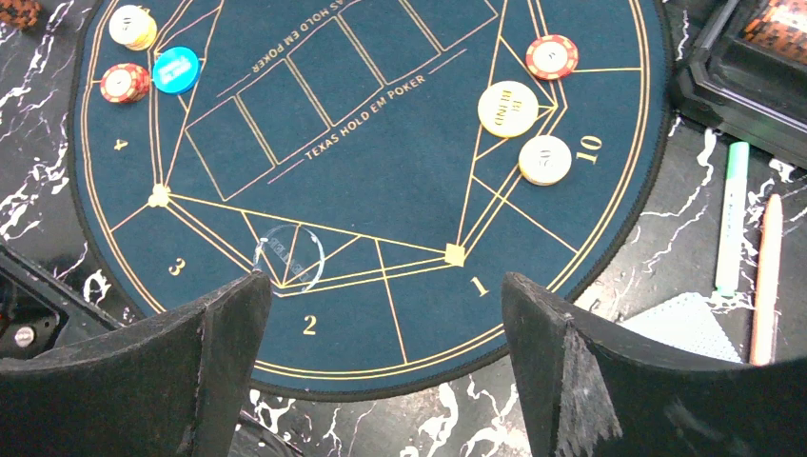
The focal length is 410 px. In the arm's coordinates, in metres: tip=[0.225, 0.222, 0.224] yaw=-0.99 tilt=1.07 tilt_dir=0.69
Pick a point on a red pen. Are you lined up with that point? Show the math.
Red pen: at (766, 276)
Where the gripper would land, going straight down: (436, 297)
Gap right in the picture ≈ 0.252 m
Gap up in the picture ≈ 0.013 m
Picture right, in the arm's axes = (cos(yaw), sin(yaw)) = (cos(-0.99), sin(-0.99)) = (0.549, -0.836)
Picture up, in the arm's axes = (-sin(yaw), cos(yaw)) = (0.836, 0.549)
Move = gap right · picture right + gap up · picture up = 0.252 · (0.549, -0.836) + 0.013 · (0.836, 0.549) = (0.149, -0.204) m
Target = tip + move = (0.225, 0.222) + (0.149, -0.204) = (0.374, 0.018) m
Length of the move = √(0.149² + (-0.204)²) = 0.253 m
Lined up (within 0.02 m)? 0.253 ≥ 0.02, so no
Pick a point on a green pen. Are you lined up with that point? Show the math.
Green pen: at (731, 219)
Where the gripper would land, going straight down: (436, 297)
Gap right in the picture ≈ 0.233 m
Gap up in the picture ≈ 0.058 m
Picture right, in the arm's axes = (cos(yaw), sin(yaw)) = (cos(-0.99), sin(-0.99)) = (0.549, -0.836)
Picture up, in the arm's axes = (-sin(yaw), cos(yaw)) = (0.836, 0.549)
Move = gap right · picture right + gap up · picture up = 0.233 · (0.549, -0.836) + 0.058 · (0.836, 0.549) = (0.176, -0.163) m
Target = tip + move = (0.225, 0.222) + (0.176, -0.163) = (0.401, 0.059) m
Length of the move = √(0.176² + (-0.163)²) = 0.240 m
Lined up (within 0.02 m)? 0.240 ≥ 0.02, so no
